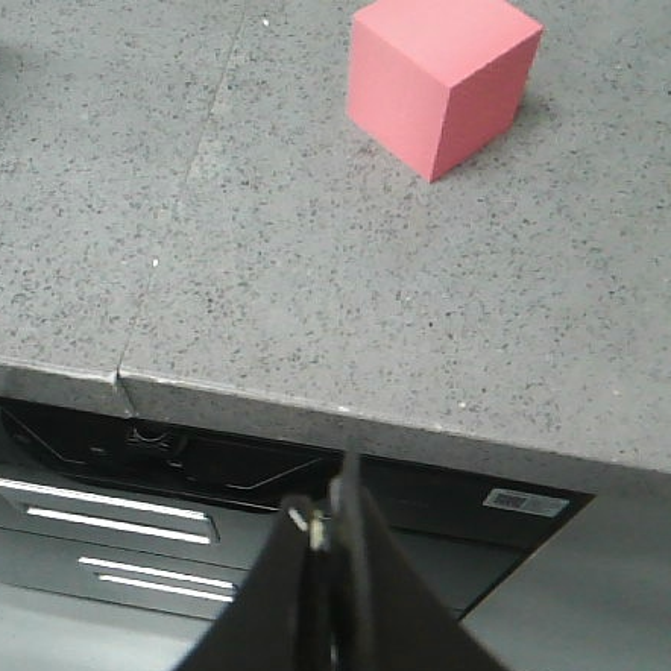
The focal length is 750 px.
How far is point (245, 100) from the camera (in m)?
0.393
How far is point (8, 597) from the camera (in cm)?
110.2
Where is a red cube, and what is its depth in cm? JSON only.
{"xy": [437, 67], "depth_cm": 32.1}
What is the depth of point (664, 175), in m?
0.373
